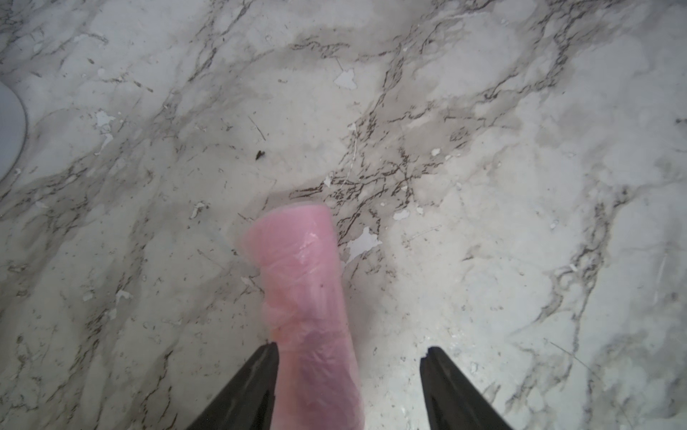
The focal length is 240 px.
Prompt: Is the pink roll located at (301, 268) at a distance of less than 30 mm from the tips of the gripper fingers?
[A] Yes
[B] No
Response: [B]

